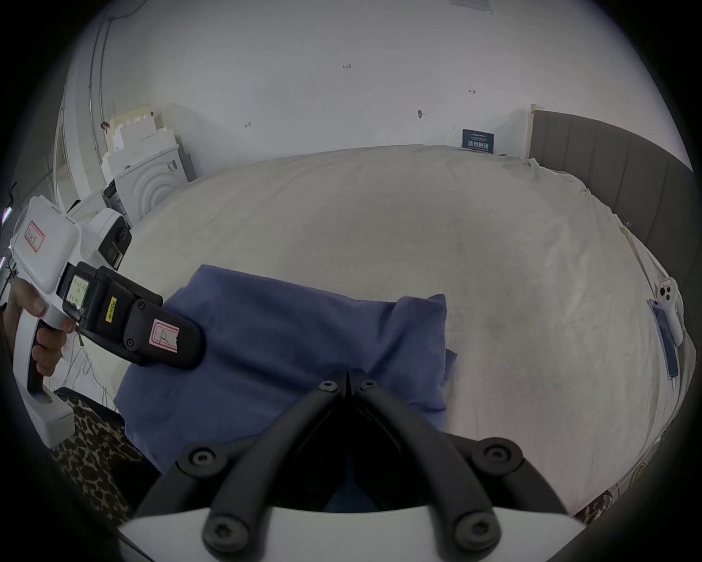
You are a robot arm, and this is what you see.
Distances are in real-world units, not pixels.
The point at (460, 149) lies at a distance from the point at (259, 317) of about 1063 mm.
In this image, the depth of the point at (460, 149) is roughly 760 mm.
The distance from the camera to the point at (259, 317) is 145 mm.
